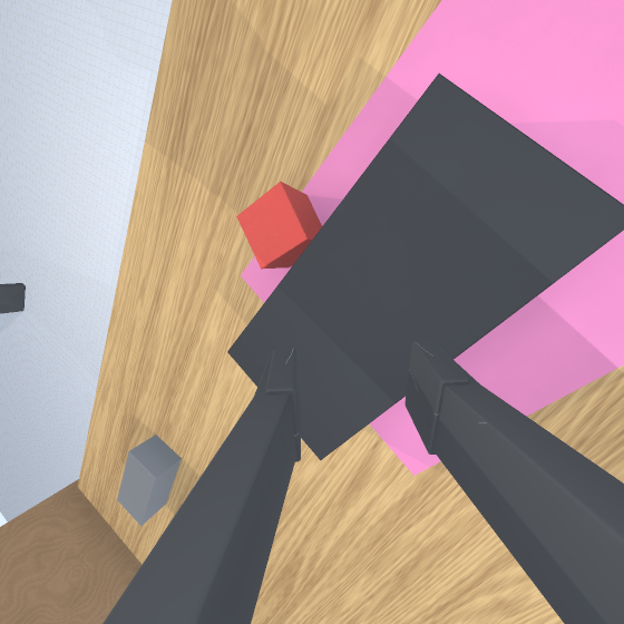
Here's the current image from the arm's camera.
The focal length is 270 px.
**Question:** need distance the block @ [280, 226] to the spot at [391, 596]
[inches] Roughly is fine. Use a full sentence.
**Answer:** Measured in 3D, the distance from the block @ [280, 226] to the spot at [391, 596] is 13 inches.

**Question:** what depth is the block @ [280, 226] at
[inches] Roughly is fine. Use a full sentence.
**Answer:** The z-distance from the camera to the block @ [280, 226] is 7 inches.

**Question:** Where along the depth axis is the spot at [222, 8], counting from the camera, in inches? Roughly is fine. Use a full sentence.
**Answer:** The spot at [222, 8] appears at a camera distance of 9 inches.

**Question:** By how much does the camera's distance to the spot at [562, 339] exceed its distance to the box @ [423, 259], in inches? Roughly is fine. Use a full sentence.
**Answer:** How much farther the spot at [562, 339] is than the box @ [423, 259] from the camera: 1 inch.

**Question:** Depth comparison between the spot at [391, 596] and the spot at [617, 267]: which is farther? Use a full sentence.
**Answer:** Measured from the camera, the farther of the spot at [391, 596] and the spot at [617, 267] is the spot at [391, 596].

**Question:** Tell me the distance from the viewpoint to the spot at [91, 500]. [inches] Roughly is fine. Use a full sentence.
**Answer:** In this image, the depth of the spot at [91, 500] is roughly 18 inches.

